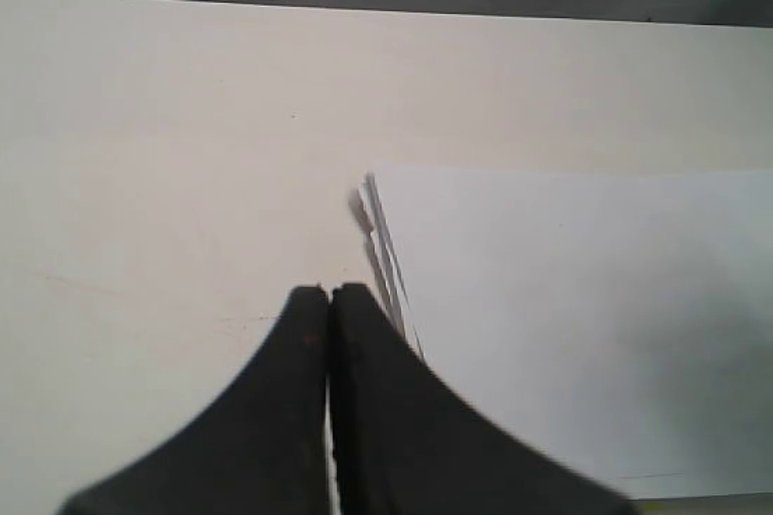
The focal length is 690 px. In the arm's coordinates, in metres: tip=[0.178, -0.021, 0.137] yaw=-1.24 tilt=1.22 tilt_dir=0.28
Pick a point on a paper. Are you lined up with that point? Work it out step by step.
Paper: pixel (578, 322)
Going straight down, the gripper lands: below the picture
Offset right in the picture ≈ 0.155 m
Offset up in the picture ≈ 0.154 m
Picture right, in the arm's axes = (cos(yaw), sin(yaw)) = (cos(-1.24), sin(-1.24)) = (0.325, -0.946)
Picture up, in the arm's axes = (-sin(yaw), cos(yaw)) = (0.946, 0.325)
Move = offset right × picture right + offset up × picture up = 0.155 × (0.325, -0.946) + 0.154 × (0.946, 0.325) = (0.196, -0.097) m
New position = tip + move = (0.178, -0.021) + (0.196, -0.097) = (0.374, -0.118) m
Distance to move = √(0.196² + (-0.097)²) = 0.219 m
Lined up (within 0.02 m)? 0.219 ≥ 0.02, so no
